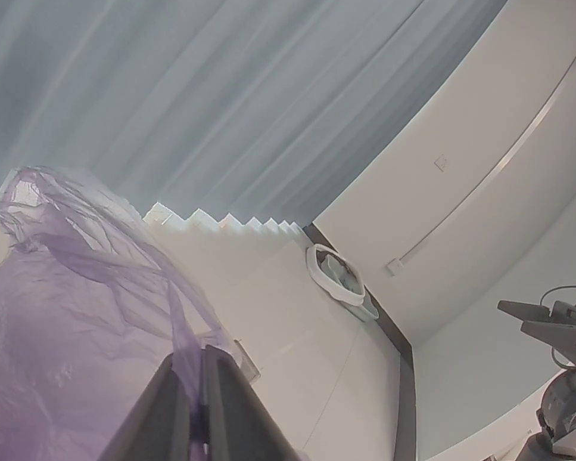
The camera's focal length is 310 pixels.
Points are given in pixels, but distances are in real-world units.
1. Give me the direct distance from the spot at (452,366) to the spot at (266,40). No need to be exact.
~1.6 metres.
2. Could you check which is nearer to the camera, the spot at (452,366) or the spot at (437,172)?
The spot at (452,366).
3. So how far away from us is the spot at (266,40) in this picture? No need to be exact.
~0.6 metres.
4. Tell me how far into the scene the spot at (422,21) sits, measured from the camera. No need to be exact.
~1.0 metres.
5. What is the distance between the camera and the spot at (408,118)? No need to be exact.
~1.8 metres.
